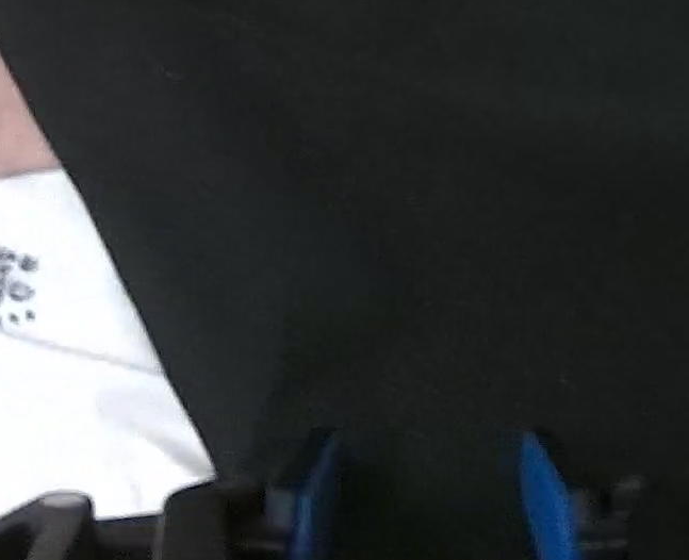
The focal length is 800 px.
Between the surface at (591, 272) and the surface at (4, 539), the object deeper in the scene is the surface at (591, 272).
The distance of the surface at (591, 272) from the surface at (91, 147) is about 6 in.
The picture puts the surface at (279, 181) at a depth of 9 in.
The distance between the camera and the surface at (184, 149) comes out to 9 in.
